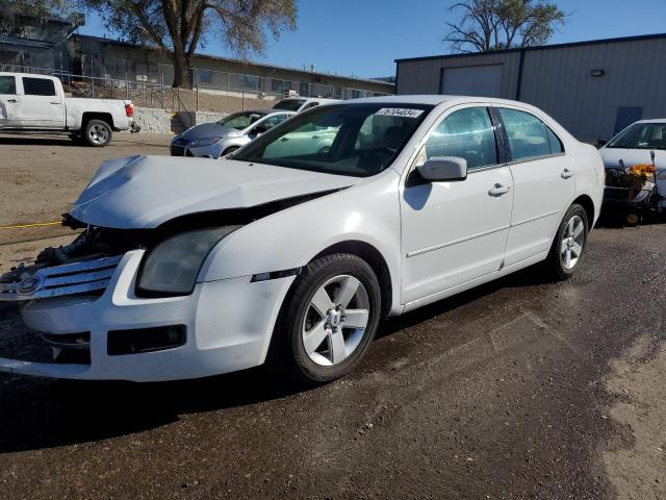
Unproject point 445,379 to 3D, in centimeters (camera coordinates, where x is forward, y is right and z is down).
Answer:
(322, 65, 74)

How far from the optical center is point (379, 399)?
296 centimetres

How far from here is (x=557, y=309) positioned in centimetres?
443

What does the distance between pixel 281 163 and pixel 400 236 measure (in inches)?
40.0

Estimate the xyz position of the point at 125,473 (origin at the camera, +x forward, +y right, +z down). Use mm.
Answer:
(2328, -859, 924)

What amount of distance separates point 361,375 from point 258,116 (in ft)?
38.0

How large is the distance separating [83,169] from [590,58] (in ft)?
55.7

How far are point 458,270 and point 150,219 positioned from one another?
6.77 feet

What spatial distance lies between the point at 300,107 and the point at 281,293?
47.5 ft

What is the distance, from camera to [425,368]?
132 inches

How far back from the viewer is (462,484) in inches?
91.9

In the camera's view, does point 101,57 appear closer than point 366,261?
No

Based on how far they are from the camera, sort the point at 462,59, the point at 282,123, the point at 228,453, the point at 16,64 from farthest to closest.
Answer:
the point at 16,64 > the point at 462,59 > the point at 282,123 > the point at 228,453

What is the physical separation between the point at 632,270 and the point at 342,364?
3.94m

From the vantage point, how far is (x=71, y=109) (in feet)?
54.4

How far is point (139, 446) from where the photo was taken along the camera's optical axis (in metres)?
2.51

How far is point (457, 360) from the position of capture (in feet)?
11.4

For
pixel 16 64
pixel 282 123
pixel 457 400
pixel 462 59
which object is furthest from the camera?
pixel 16 64

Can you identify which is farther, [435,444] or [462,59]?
[462,59]

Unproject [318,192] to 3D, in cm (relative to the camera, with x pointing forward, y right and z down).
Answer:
(296, -7, -30)

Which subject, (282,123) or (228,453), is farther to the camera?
(282,123)

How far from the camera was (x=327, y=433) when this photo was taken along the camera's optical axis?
2646 millimetres

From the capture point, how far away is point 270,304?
2648 mm
